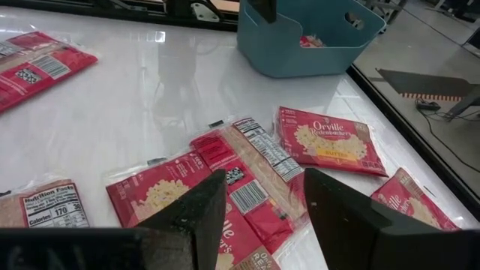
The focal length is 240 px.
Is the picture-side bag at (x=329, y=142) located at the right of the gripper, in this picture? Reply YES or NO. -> YES
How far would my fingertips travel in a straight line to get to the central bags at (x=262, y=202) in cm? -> Roughly 16.6 cm
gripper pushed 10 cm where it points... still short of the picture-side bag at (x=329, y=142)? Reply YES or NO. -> YES
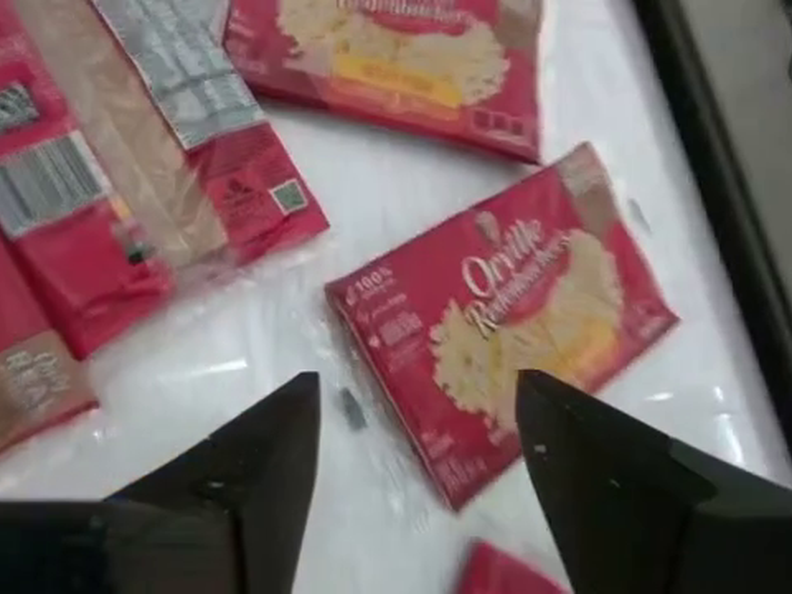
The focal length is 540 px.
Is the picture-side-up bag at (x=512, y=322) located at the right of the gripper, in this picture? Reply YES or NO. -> YES
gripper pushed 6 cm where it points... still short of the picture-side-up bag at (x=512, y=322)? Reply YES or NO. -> YES
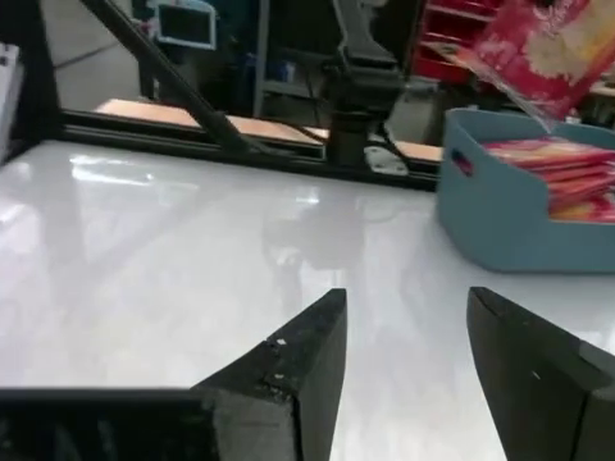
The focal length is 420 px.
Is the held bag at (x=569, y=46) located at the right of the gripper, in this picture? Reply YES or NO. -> YES
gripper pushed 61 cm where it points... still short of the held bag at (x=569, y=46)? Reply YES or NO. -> NO
